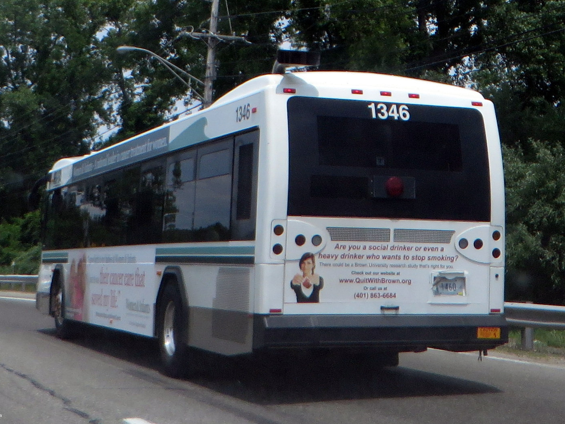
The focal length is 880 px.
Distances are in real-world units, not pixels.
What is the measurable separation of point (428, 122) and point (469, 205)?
923mm

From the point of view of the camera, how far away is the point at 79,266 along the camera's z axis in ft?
46.7

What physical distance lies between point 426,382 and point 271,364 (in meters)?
2.29

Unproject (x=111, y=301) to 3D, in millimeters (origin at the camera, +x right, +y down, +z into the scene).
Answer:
(-2417, 1263, 12491)

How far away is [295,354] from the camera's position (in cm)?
844

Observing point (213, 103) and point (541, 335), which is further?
point (541, 335)

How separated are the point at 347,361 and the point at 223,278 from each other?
2.88 metres

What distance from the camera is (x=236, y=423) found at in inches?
288

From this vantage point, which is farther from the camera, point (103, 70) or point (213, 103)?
point (103, 70)

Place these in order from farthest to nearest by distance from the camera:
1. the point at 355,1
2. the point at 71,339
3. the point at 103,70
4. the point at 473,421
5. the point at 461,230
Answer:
the point at 103,70 > the point at 355,1 > the point at 71,339 > the point at 461,230 > the point at 473,421

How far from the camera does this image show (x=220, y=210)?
8998 millimetres

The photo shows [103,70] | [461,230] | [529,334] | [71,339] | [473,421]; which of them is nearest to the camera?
[473,421]

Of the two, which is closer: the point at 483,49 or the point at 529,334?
the point at 529,334

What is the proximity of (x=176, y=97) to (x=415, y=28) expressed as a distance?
12039 millimetres

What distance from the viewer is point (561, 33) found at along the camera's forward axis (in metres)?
29.7

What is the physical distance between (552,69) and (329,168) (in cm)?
2375

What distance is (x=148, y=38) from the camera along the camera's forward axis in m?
38.9

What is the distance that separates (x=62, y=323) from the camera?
15.0 m

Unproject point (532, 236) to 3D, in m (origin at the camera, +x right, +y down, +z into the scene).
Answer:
(5.54, 0.54, 19.50)

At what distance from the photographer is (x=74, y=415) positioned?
773 centimetres

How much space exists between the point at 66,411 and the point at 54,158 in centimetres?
4848

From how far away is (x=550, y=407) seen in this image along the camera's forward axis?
7.99 m

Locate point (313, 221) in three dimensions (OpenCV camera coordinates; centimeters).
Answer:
(29, 9, 824)
